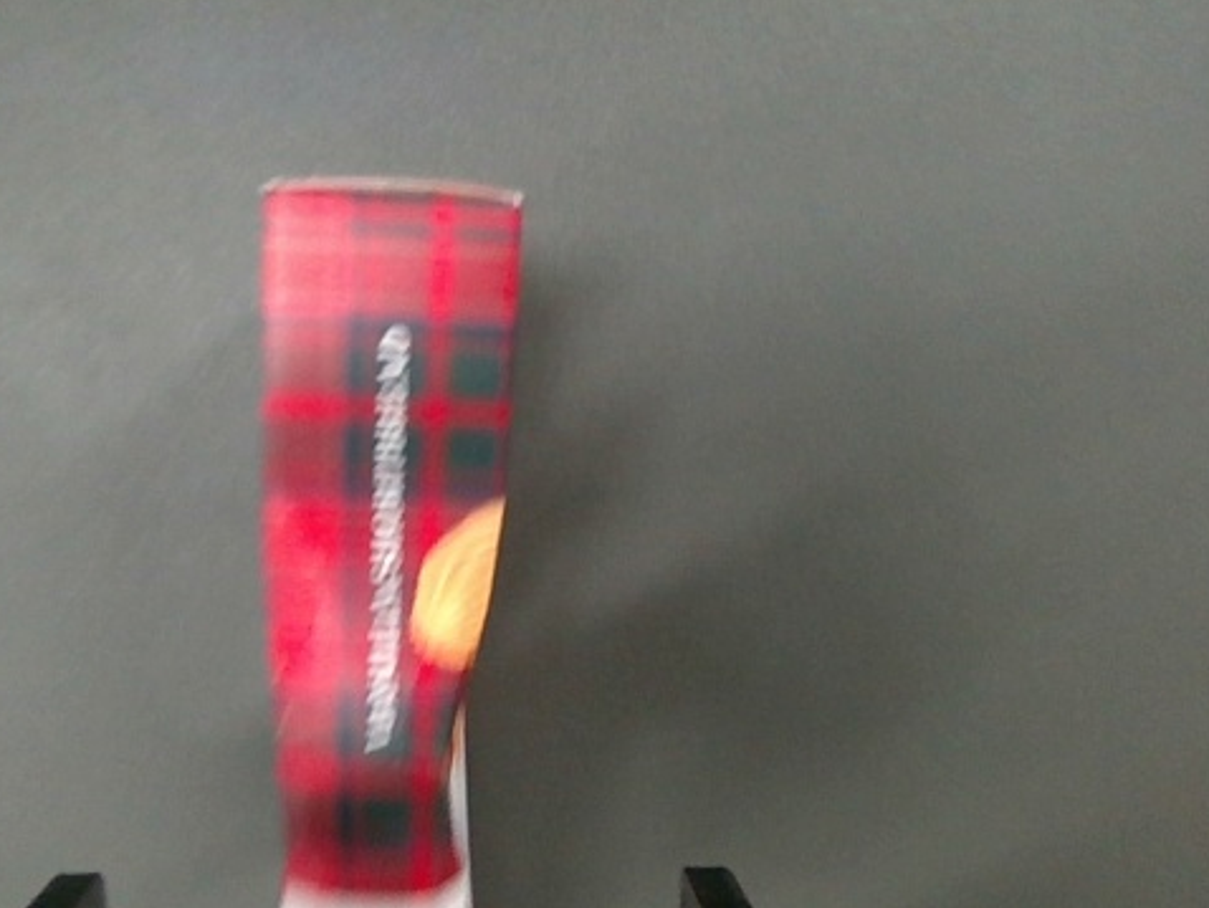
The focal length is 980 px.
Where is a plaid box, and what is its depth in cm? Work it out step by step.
Location: (388, 276)
Opposite edges: (392, 183), (392, 891)
Size in pixels = 891 - 183 = 708 px
True size ≈ 11.9 cm
Depth = focal length · true size / size in pixels = 980 · 11.9 / 708 = 16.5 cm
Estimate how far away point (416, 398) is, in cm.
15.9
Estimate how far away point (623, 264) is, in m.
0.253
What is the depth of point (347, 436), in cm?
15.9
